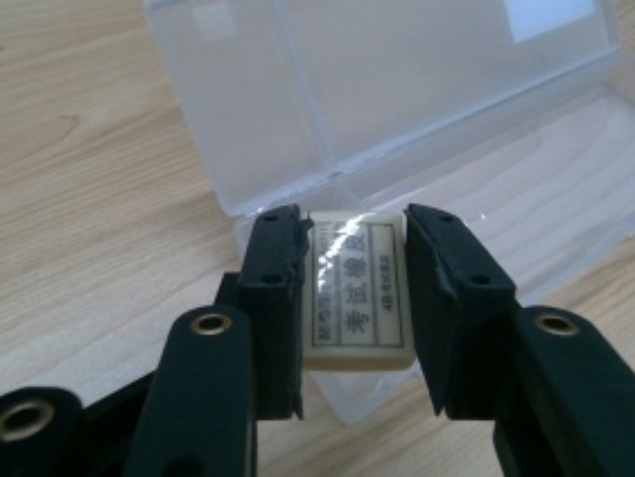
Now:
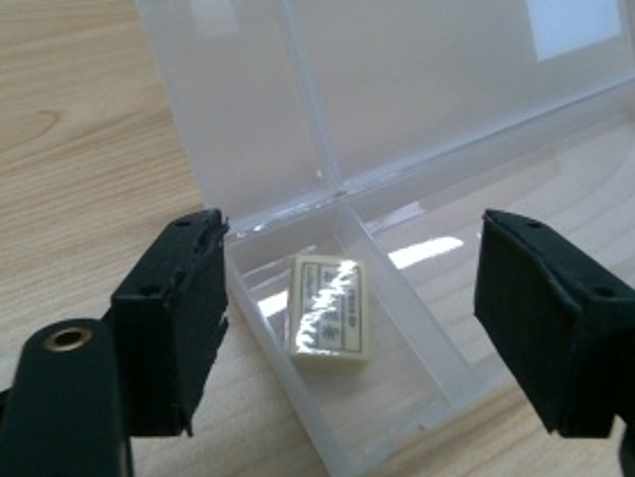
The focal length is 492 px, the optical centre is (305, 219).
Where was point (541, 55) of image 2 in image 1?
[517, 38]
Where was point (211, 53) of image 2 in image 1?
[213, 55]
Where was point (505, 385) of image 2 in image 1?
hidden
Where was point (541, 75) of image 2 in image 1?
[518, 56]
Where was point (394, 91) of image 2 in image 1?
[380, 79]
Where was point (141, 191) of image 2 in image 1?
[156, 183]
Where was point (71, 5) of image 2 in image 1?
[80, 17]
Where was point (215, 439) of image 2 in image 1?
hidden
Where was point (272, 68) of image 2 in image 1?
[268, 65]
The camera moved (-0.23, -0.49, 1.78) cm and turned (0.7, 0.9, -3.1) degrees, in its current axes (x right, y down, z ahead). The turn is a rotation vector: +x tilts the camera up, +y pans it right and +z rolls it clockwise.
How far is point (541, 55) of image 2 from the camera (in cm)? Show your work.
In image 1: (517, 38)
Lens distortion: small
With the camera's turn undone = (517, 38) rotated by (-0.7, -0.9, 3.1) degrees = (516, 57)
Shift in x = 516 - 541 = -25 px
Pixels from centre = 516 - 305 = 211 px
Depth = (focal length × move right - pixels from centre × move ahead) / shift = (492 × (-0.23) - 211 × 1.78) / (-25) = (-113.16 - 375.58) / (-25) = -488.74 / (-25) = 19.5 cm
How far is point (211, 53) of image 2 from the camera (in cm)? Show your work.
In image 1: (213, 55)
Lens distortion: small
With the camera's turn undone = (213, 55) rotated by (-0.7, -0.9, 3.1) degrees = (214, 56)
Shift in x = 214 - 211 = 3 px, too small to triangulate
Estimated depth ≈ 13.7 cm
